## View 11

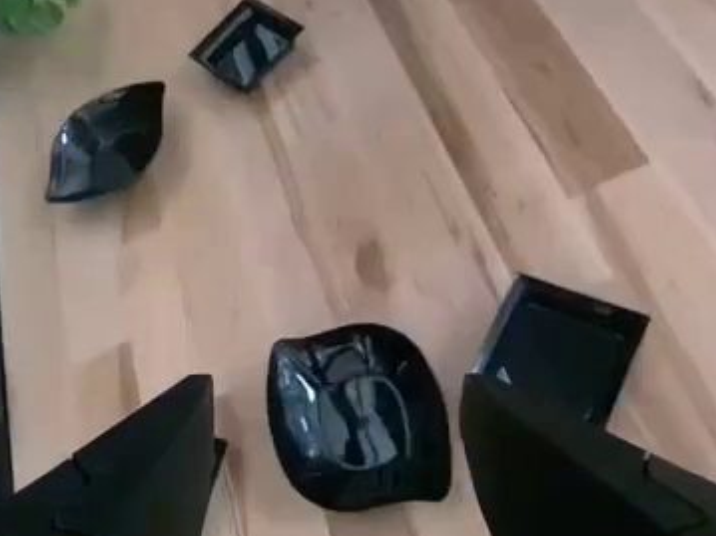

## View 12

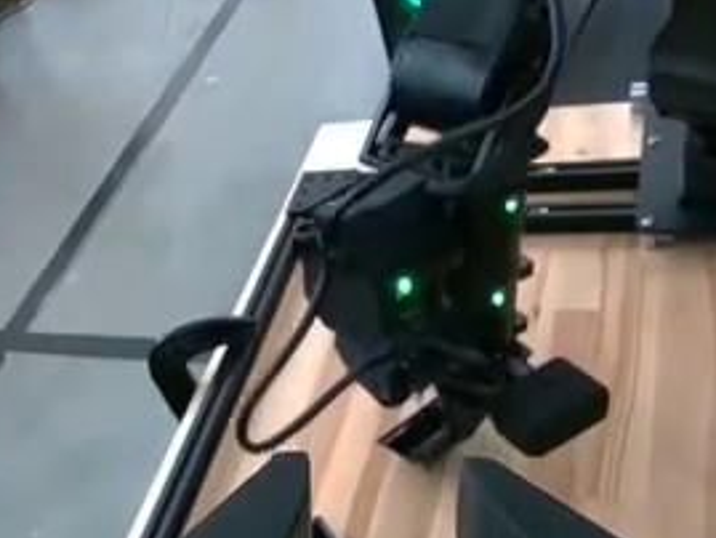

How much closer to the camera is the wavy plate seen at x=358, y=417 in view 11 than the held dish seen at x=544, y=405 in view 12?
0.161m.

